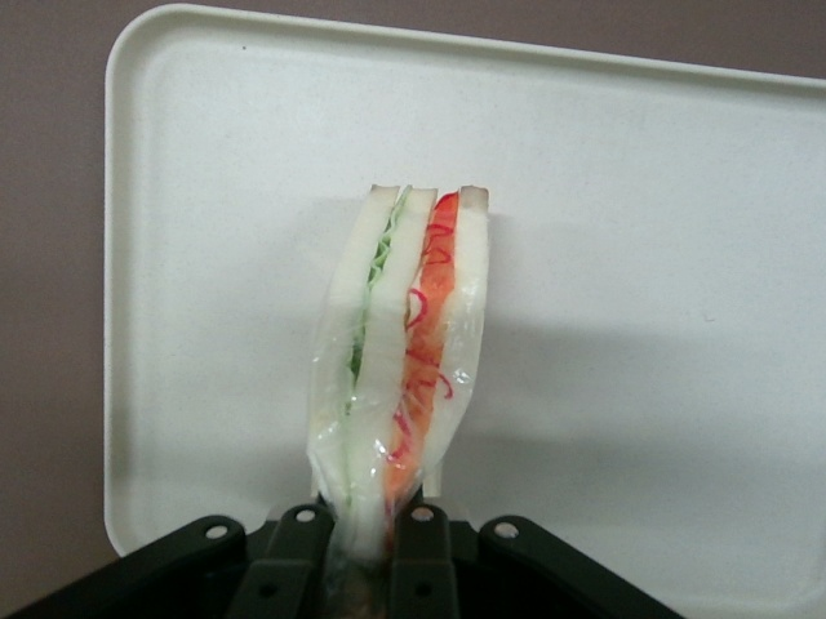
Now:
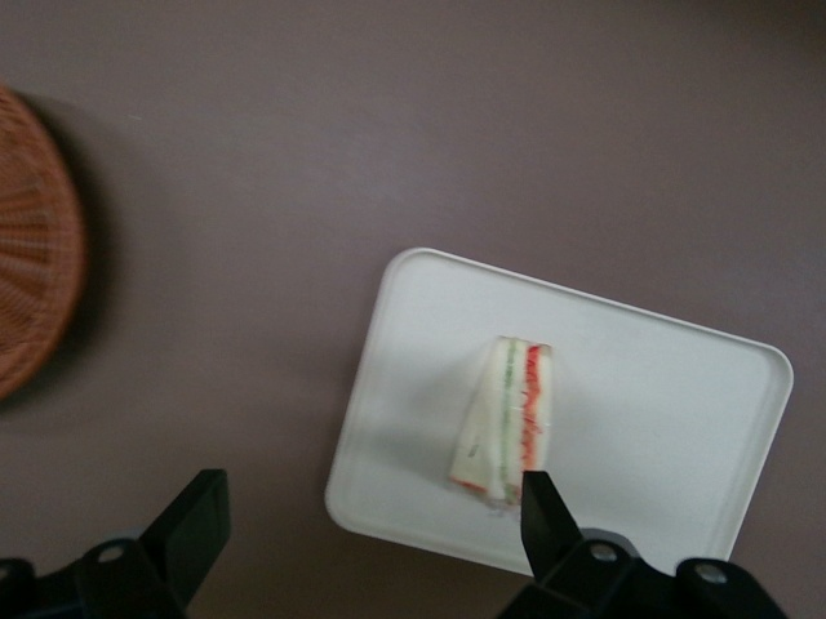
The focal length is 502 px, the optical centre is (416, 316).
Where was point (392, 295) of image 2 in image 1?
[140, 125]
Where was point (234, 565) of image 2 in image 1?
out of view
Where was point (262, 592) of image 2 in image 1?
out of view
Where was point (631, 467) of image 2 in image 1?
[667, 387]
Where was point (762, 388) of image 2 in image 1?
out of view
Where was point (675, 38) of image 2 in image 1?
out of view
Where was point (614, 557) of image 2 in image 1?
on the gripper
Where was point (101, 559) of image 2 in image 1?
on the gripper
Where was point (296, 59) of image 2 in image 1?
out of view
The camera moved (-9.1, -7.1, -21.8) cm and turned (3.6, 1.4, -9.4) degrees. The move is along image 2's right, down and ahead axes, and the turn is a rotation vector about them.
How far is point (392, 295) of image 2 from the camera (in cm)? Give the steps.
In image 1: (140, 125)
Lens distortion: small
Corrected for the turn = (140, 125) rotated by (-3.6, -1.4, 9.4) degrees = (163, 115)
Parallax in x = 163 - 392 = -229 px
Pixels from centre = 163 - 416 = -253 px
Depth = (focal length · move right - pixels from centre · move ahead) / parallax = (502 · (-9.1) - (-253) · (-21.8)) / (-229) = (-4568.2 - 5515.4) / (-229) = -10083.6 / (-229) = 44.0 cm
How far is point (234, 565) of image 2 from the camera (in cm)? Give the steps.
In image 1: out of view, so can't triangulate
Depth ≈ 46.7 cm
